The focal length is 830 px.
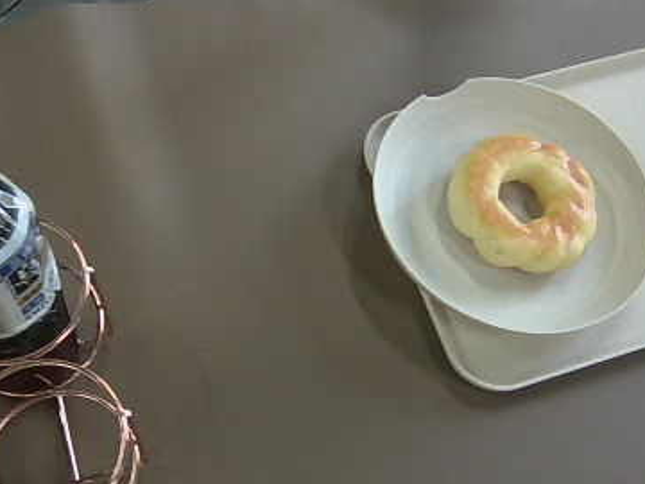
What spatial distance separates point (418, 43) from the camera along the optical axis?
67.4 centimetres

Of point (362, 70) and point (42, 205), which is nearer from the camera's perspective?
point (42, 205)

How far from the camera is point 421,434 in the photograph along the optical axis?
534 millimetres

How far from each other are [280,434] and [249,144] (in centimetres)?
21.7

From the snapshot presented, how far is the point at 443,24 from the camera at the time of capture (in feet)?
2.252

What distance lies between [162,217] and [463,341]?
0.223 m

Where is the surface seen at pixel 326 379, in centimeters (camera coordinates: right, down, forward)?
(0.3, 8.9, 54.2)

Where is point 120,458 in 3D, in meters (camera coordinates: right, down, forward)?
(-0.122, 0.131, 0.490)

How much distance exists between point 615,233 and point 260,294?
0.253 meters

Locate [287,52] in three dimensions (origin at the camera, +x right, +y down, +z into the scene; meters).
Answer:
(-0.028, -0.147, 0.657)

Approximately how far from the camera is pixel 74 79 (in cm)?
62.5

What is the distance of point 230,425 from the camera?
521 mm

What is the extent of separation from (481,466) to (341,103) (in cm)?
28.4

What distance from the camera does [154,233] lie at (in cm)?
57.5

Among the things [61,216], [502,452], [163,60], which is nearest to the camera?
[502,452]

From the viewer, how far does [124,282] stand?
55.6cm

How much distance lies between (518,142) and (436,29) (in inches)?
5.41

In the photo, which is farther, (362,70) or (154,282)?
(362,70)

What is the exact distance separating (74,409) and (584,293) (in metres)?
0.348

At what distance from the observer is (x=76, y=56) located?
2.080 ft

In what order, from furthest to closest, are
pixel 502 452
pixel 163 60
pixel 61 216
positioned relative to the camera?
pixel 163 60, pixel 61 216, pixel 502 452

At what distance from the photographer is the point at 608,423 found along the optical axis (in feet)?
1.811

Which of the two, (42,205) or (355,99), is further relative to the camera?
(355,99)
